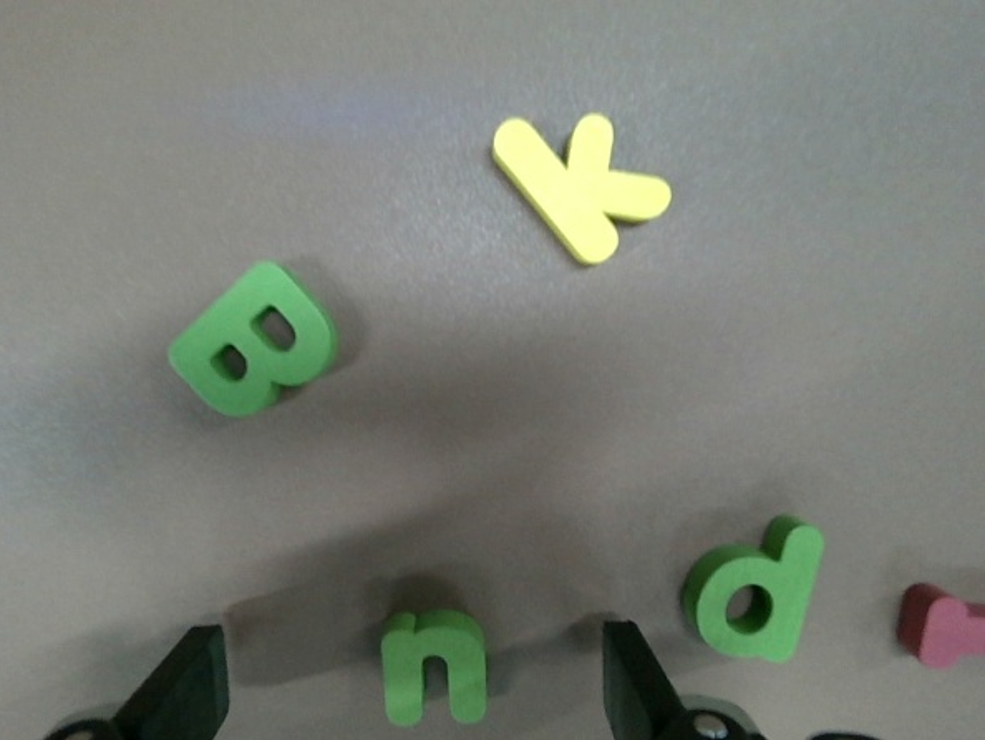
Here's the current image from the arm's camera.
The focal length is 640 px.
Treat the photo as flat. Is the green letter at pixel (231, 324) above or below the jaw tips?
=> above
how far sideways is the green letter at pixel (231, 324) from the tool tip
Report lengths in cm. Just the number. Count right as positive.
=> -3.6
